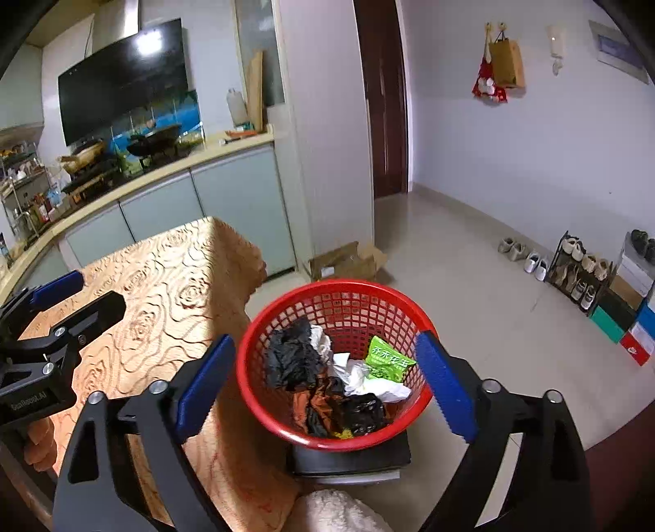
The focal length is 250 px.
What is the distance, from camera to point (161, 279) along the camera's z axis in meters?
0.360

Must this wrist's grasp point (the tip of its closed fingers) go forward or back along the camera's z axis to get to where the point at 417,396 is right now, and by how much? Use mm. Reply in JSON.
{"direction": "forward", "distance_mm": 70}

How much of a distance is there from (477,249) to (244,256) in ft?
4.751

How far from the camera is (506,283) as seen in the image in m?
1.155

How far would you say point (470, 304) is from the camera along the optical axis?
3.592 ft

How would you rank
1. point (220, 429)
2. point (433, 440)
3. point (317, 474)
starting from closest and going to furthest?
point (220, 429)
point (317, 474)
point (433, 440)

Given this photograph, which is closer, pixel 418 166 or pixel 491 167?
pixel 491 167

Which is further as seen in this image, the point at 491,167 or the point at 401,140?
the point at 401,140

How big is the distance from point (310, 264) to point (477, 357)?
0.828 m

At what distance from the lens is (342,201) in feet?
3.301

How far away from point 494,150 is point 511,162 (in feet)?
0.520

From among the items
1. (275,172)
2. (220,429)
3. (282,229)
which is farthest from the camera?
(282,229)

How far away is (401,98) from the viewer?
67.70 inches

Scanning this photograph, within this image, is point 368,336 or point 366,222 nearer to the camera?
point 368,336

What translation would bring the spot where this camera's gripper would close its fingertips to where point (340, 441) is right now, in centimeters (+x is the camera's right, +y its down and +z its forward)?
(1.1, 9.7, 3.2)

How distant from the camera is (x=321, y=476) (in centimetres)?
27.5

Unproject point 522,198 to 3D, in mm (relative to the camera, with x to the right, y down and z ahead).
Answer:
(1332, -477, 1268)

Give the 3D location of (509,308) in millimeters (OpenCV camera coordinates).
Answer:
(935, 203, 1018)

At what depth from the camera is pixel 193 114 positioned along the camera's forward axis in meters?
1.156

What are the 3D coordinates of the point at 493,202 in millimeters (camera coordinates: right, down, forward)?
(1246, -489, 1517)

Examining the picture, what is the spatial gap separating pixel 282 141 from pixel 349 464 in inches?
40.02

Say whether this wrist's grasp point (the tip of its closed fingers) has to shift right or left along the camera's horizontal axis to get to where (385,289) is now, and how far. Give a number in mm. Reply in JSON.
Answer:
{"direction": "right", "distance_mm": 71}

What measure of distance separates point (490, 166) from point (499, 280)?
847mm

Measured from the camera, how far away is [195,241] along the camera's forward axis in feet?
1.483

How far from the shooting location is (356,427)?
214 millimetres

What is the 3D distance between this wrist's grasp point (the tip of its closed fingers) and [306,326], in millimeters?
198

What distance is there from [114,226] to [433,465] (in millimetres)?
1535
